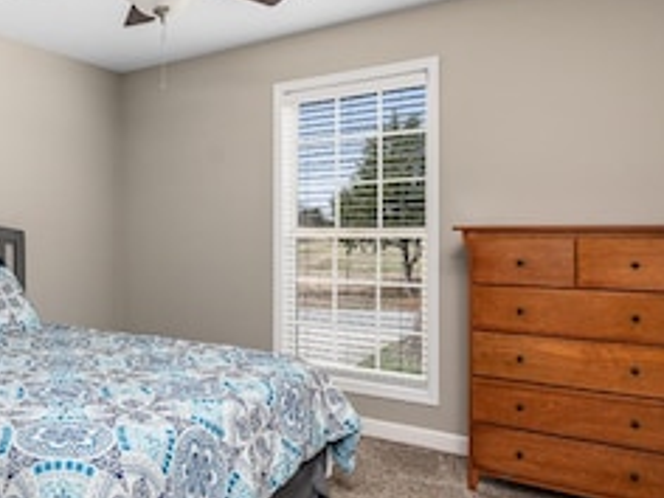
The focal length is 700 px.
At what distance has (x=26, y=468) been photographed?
168cm

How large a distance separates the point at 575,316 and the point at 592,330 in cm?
8

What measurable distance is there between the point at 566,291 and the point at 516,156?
0.84 m

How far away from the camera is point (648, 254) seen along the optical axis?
3.26 metres

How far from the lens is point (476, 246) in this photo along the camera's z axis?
3563 millimetres

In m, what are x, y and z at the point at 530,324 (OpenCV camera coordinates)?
(0.81, 0.33, 3.46)

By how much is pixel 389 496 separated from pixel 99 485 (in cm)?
194

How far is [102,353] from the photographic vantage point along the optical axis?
2986 mm

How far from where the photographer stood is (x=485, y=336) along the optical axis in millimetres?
3535

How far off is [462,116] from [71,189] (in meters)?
2.56

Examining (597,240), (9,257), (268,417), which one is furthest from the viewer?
(9,257)

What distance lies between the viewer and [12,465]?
5.62ft

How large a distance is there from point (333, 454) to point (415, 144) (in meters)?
1.85

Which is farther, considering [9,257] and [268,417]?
[9,257]

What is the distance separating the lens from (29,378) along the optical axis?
2.43m

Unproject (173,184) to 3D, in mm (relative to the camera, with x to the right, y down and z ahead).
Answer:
(-1159, -463, 4863)

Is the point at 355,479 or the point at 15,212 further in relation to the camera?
the point at 15,212

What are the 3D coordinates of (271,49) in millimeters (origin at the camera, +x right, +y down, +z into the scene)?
(-429, -1289, 4518)

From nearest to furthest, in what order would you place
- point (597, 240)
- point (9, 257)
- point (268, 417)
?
point (268, 417)
point (597, 240)
point (9, 257)

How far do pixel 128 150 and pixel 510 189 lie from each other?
2.67m

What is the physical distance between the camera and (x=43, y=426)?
185 centimetres

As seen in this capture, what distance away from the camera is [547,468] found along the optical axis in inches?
136
